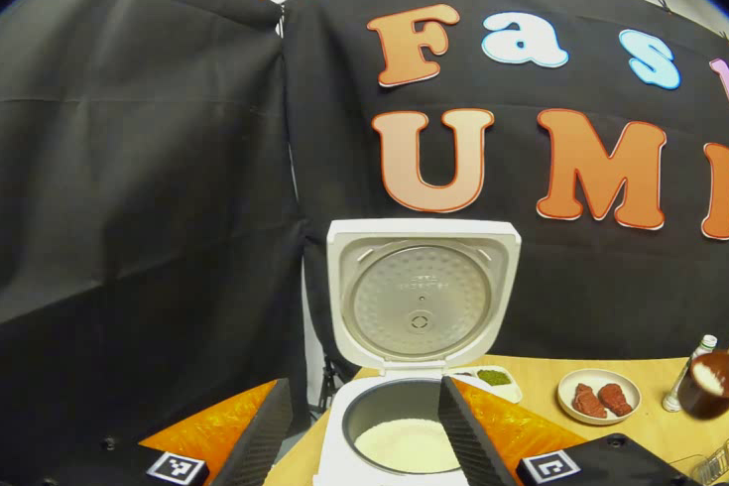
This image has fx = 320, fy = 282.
Input: Can you estimate how wide the lid @ (421,269) actually is? Round it. Don't use digits.
Output: Nine inches.
Input: Estimate the camera's range to the lid @ (421,269). Round it. Don't use digits.
Output: Fifteen inches.
